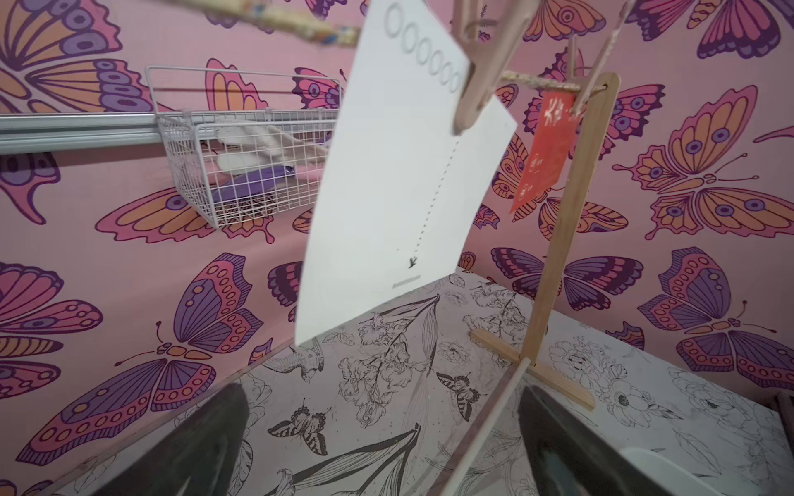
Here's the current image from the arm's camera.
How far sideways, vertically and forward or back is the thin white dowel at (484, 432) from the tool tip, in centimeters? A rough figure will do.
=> 15 centimeters right / 33 centimeters down / 19 centimeters forward
